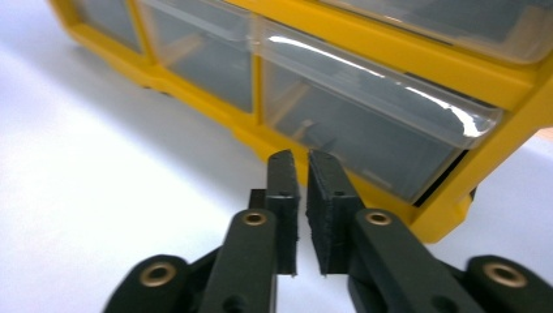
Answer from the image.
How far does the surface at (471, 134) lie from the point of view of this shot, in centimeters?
Around 10.5 cm.
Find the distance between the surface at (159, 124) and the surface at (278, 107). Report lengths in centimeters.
My estimate is 11.5 cm.
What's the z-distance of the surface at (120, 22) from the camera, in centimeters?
That's 24.3 cm.
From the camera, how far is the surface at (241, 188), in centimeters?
Depth: 20.2 cm.
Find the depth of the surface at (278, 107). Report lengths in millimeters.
About 182 mm from the camera.
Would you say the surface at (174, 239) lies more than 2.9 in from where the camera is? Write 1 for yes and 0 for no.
1
